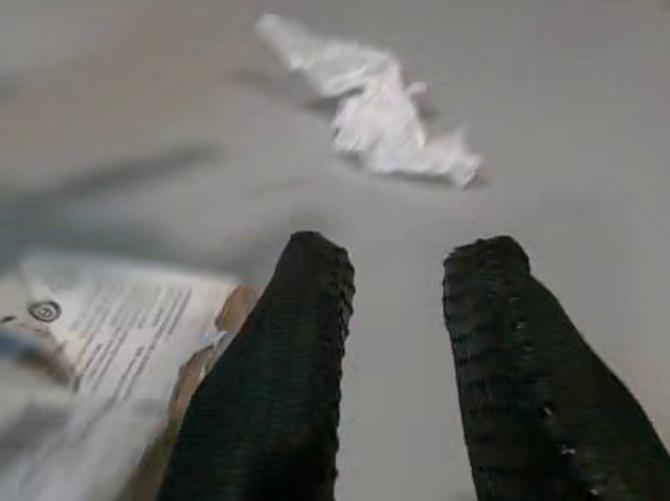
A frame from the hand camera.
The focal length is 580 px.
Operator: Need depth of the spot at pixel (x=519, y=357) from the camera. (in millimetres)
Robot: Somewhere near 68 millimetres.
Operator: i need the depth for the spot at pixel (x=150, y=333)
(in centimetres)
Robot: Maybe 16.5 centimetres.
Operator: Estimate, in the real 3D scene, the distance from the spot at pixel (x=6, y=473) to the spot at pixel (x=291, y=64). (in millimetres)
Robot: Around 202 millimetres, point to point.
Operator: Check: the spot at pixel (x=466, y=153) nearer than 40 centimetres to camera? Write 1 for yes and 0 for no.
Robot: 1
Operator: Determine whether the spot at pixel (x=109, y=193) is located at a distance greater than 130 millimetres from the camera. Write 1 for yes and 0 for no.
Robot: 1
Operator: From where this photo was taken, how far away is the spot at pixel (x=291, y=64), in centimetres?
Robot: Roughly 27.0 centimetres from the viewpoint.
